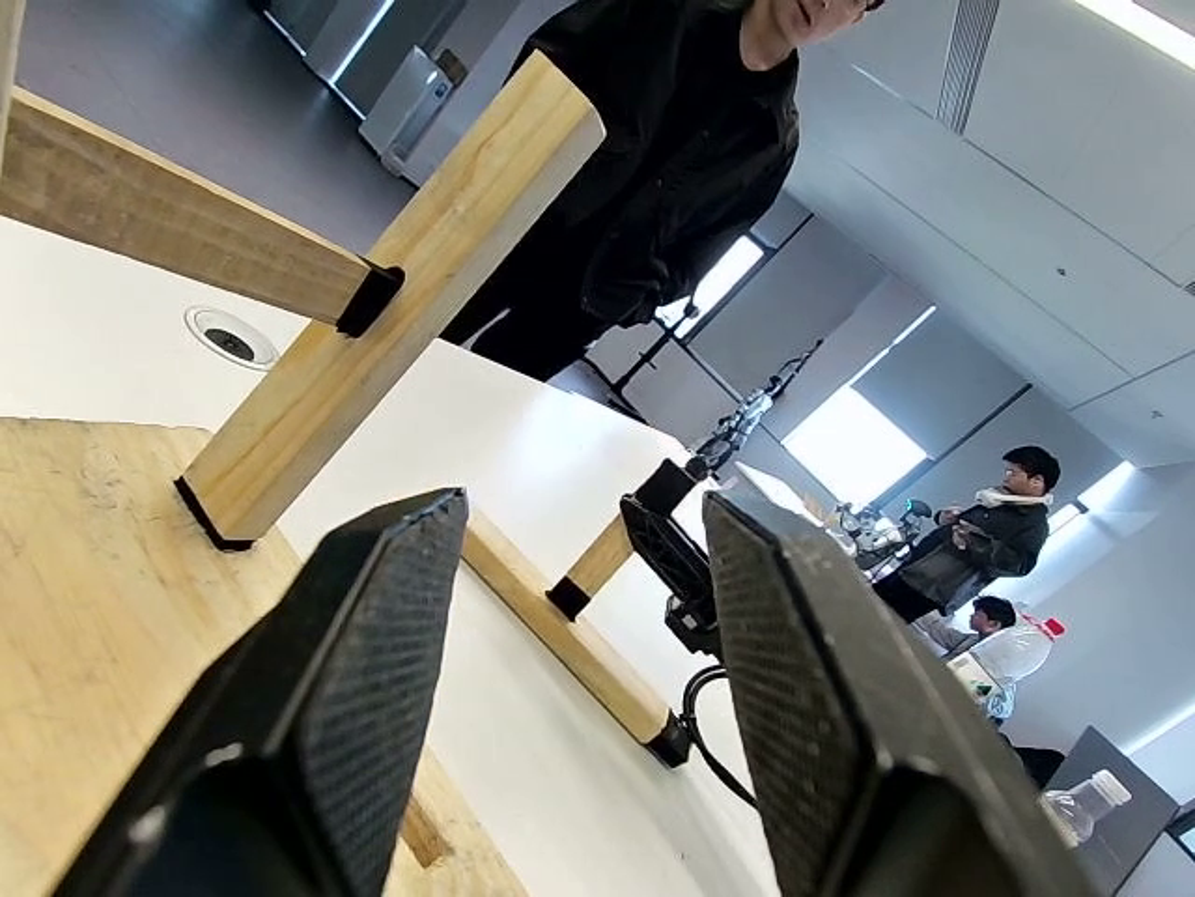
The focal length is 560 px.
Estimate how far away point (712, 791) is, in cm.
40.1
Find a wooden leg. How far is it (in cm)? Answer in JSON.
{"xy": [536, 131], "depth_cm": 20.1}
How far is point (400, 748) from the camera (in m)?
0.07
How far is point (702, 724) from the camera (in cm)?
46.4
